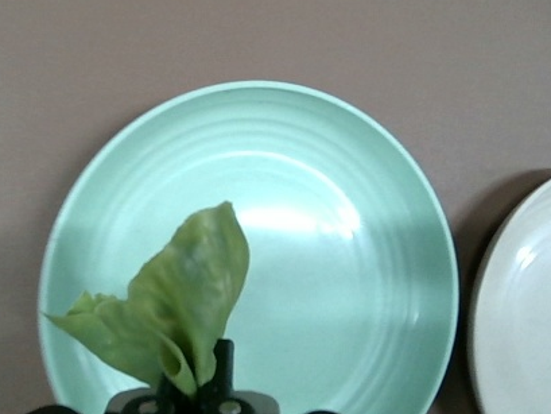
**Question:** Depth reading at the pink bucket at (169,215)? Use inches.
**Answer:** not in frame

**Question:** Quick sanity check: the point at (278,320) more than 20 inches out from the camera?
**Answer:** no

